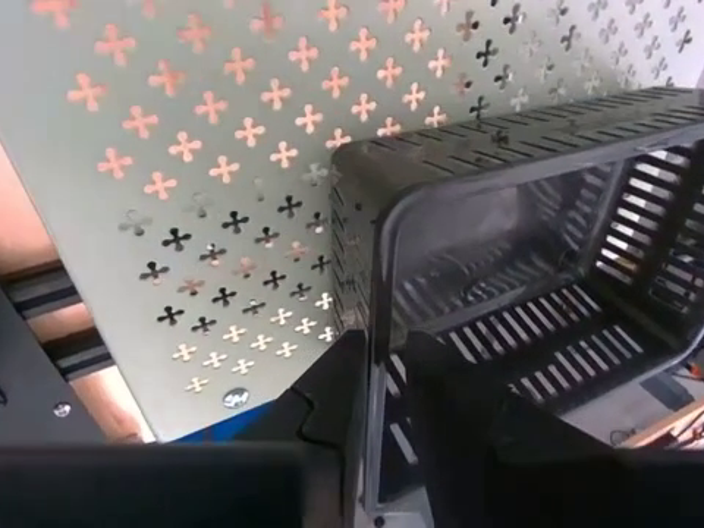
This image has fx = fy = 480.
remaining stroke from the fingertips to the black basket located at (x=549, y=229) ... 3.7 inches
the black basket lateral side relative to the gripper ... right
